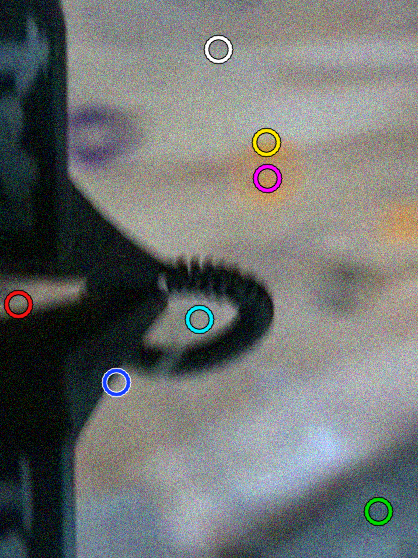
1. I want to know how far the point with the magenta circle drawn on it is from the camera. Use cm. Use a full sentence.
The point with the magenta circle drawn on it is at a depth of 34.9 cm.
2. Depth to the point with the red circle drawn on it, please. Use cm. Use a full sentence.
The depth at the point with the red circle drawn on it is 27.3 cm.
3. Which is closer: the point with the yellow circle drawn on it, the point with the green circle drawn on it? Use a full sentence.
Out of the point with the yellow circle drawn on it and the point with the green circle drawn on it, closest to the camera is the point with the yellow circle drawn on it.
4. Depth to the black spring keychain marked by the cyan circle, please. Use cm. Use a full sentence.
The black spring keychain marked by the cyan circle lies at roughly 33.4 cm from the camera.
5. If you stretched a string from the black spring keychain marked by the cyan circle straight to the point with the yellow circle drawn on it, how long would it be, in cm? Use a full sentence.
Going straight from the black spring keychain marked by the cyan circle to the point with the yellow circle drawn on it covers 17.4 cm.
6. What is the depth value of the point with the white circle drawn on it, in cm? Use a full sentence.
The camera is separated from the point with the white circle drawn on it by 31.7 cm.
